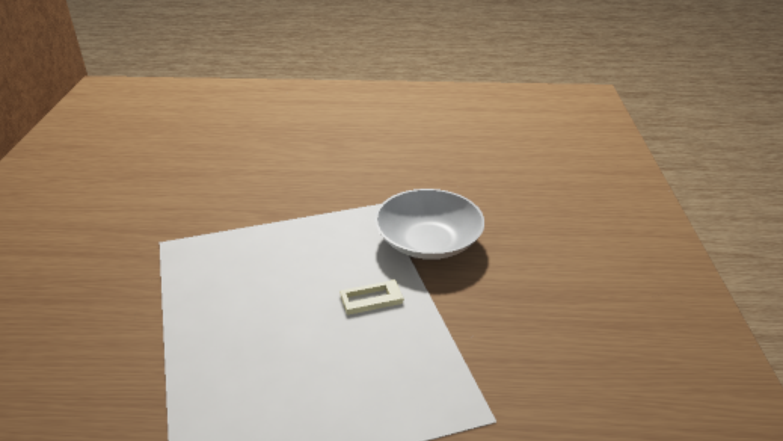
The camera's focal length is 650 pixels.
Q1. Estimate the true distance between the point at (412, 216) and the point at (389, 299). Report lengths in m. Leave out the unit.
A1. 0.17

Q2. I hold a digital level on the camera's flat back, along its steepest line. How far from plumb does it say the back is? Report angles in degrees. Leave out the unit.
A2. 36

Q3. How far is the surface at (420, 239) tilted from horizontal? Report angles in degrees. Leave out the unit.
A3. 0

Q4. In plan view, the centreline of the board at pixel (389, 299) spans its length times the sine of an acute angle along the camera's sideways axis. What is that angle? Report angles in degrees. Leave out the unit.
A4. 72

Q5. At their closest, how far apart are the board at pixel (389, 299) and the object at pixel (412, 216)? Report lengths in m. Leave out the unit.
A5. 0.04

